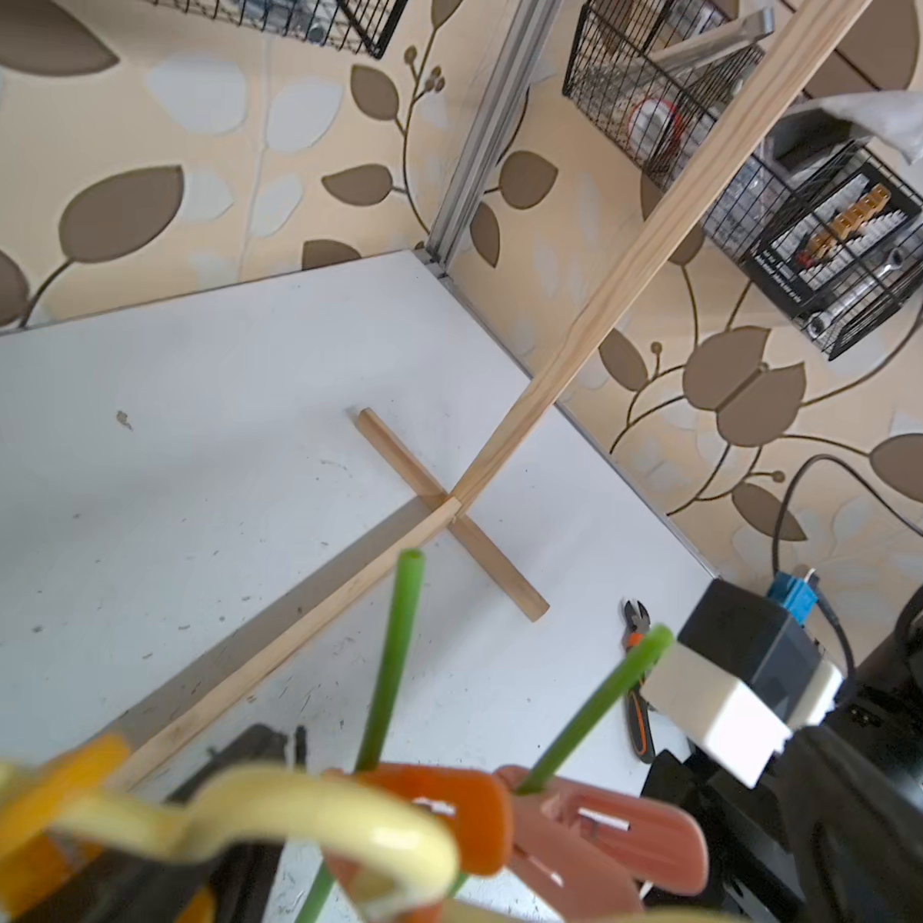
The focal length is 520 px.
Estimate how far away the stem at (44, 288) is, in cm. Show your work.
Actual size ~ 7.1 cm
Edge pixels: (18, 325), (67, 258)
Size in pixels = sqrt((67 - 18)**2 + (325 - 258)**2) = 83 px
Distance = focal length * actual size / size in pixels = 520 * 7.1 / 83 = 44.5 cm
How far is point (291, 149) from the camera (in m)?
0.52
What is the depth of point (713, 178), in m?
0.28
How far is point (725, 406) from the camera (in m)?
0.70
